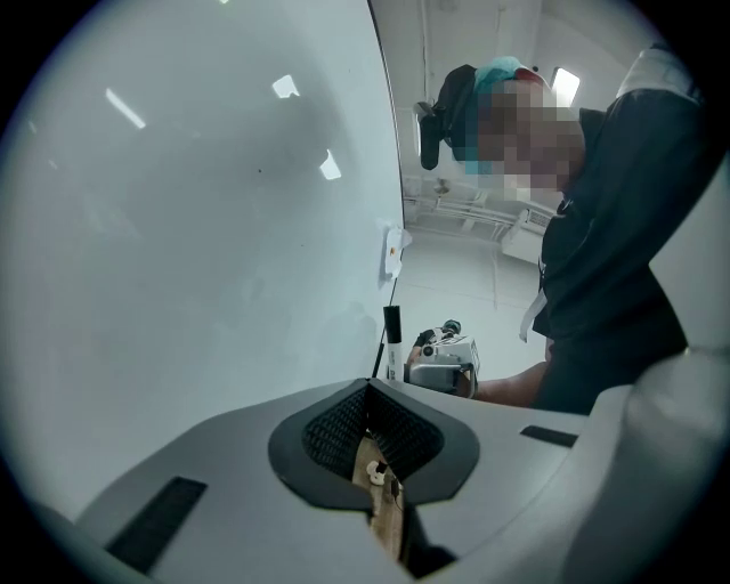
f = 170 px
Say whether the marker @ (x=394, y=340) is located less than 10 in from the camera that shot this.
yes
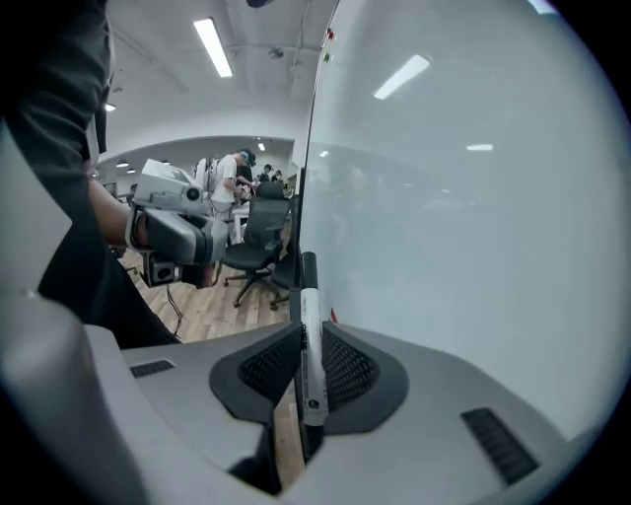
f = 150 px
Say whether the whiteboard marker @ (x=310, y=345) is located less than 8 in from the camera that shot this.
yes
